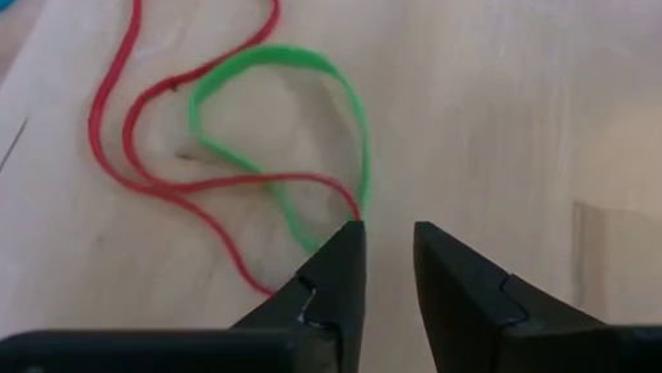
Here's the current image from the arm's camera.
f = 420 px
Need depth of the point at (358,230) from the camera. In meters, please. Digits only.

0.098

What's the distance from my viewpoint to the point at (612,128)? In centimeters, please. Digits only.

13.5

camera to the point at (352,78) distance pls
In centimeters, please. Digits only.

13.5

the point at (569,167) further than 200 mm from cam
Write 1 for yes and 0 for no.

0

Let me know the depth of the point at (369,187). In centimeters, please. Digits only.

12.5

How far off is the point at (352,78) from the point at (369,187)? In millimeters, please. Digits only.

37

